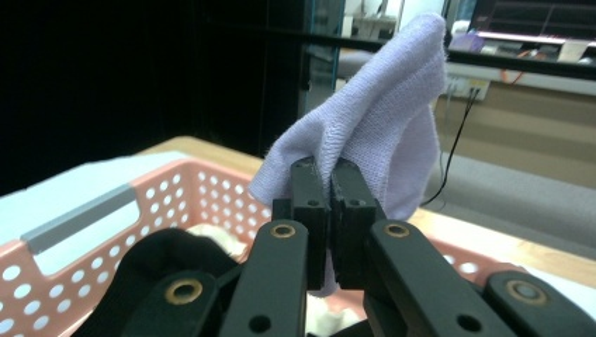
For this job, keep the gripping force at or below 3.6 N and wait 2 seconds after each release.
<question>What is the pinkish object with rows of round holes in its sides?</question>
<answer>A plastic basket</answer>
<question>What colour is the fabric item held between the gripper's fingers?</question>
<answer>Lilac</answer>
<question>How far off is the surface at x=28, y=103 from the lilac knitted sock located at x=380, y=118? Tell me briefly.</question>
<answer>Approximately 47.3 inches.</answer>
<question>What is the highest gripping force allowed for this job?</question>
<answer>The highest gripping force allowed is 3.6 N.</answer>
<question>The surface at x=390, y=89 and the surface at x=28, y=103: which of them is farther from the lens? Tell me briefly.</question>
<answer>The surface at x=28, y=103 is the more distant one.</answer>
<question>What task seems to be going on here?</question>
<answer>Picking up or sorting laundry</answer>
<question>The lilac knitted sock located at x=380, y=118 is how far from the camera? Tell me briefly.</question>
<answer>4.0 inches from the camera.</answer>
